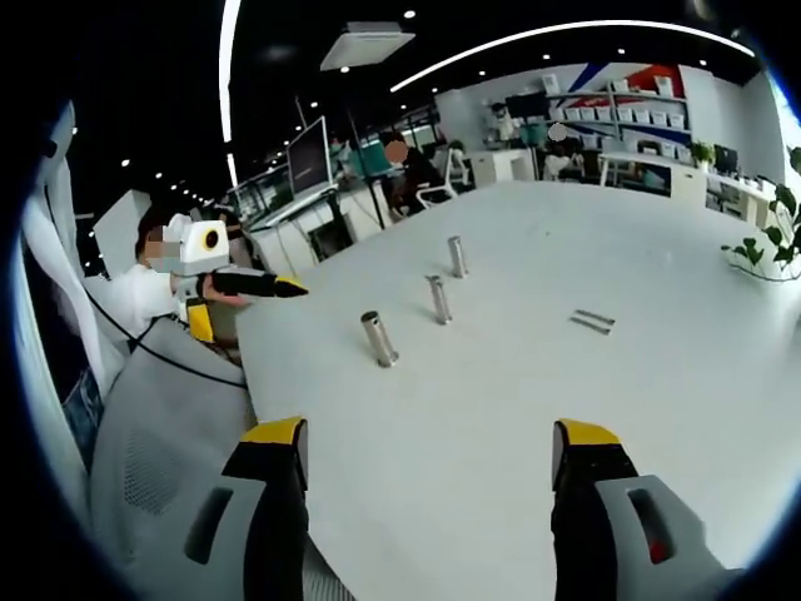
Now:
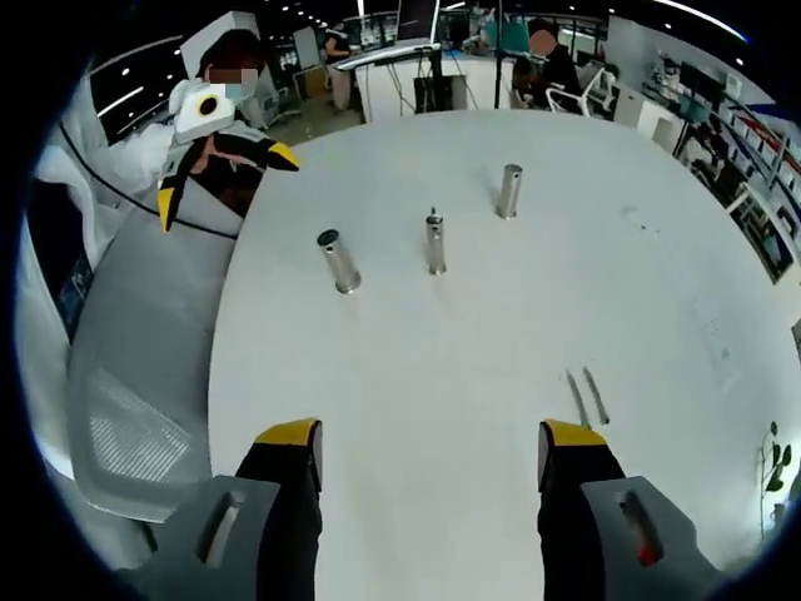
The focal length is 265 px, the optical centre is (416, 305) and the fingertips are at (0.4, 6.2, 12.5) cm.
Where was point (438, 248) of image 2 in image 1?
[443, 300]
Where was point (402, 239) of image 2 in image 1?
[406, 312]
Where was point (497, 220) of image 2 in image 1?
[459, 280]
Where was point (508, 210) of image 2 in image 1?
[462, 271]
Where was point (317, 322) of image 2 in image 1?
[380, 393]
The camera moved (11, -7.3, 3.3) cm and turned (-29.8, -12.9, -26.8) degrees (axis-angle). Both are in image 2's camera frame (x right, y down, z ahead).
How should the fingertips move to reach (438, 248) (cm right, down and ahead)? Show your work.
In image 1: (443, 300)
Lens distortion: small
With the camera's turn undone = (443, 300) rotated by (29.8, 12.9, 26.8) degrees = (550, 180)
Shift in x = 550 - 438 = 112 px
Pixels from centre = 550 - 416 = 134 px
Depth = (focal length * move right - pixels from centre * move ahead) / shift = (265 * 11 - 134 * 3.3) / 112 = (2915 - 442.2) / 112 = 2472.8 / 112 = 22.1 cm
Right of the camera ≈ 1.8 cm
Down from the camera ≈ -4.9 cm
Offset = (right, down, depth) - fingertips = (1.8, -4.9, 22.1) - (0.4, 6.2, 12.5) = (1.4, -11.1, 9.6) cm
Between the fingers? no
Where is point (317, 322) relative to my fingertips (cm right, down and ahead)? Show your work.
In image 1: (380, 393)
Lens distortion: small
With the camera's turn undone = (380, 393) rotated by (29.8, 12.9, 26.8) degrees = (437, 245)
Shift in x = 437 - 317 = 120 px
Pixels from centre = 437 - 416 = 21 px
Depth = (focal length * move right - pixels from centre * move ahead) / shift = (265 * 11 - 21 * 3.3) / 120 = (2915 - 69.3) / 120 = 2845.7 / 120 = 23.7 cm
Right of the camera ≈ -9.4 cm
Down from the camera ≈ 1.6 cm
Offset = (right, down, depth) - fingertips = (-9.4, 1.6, 23.7) - (0.4, 6.2, 12.5) = (-9.8, -4.6, 11.2) cm
Between the fingers? no
